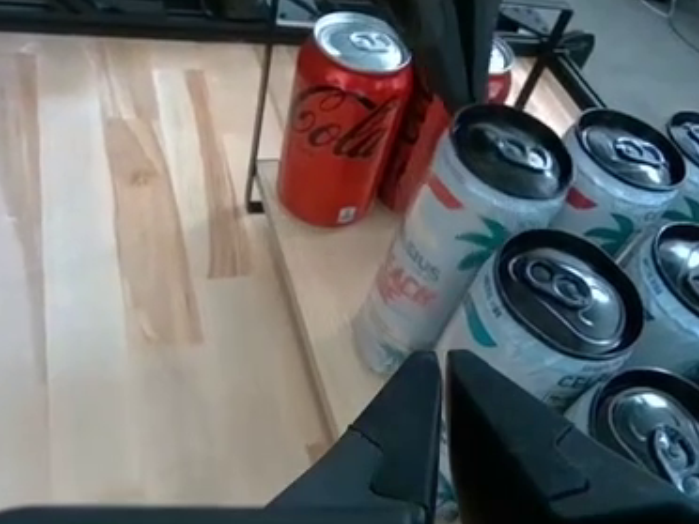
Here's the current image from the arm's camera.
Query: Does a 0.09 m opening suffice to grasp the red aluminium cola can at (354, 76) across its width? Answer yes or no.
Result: yes
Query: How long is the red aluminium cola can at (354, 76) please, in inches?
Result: 5.0 in
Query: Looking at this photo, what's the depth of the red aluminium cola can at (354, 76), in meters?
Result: 0.311 m
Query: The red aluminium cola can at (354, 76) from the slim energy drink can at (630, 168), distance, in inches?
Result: 5.6 in
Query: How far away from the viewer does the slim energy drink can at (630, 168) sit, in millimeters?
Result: 266 mm
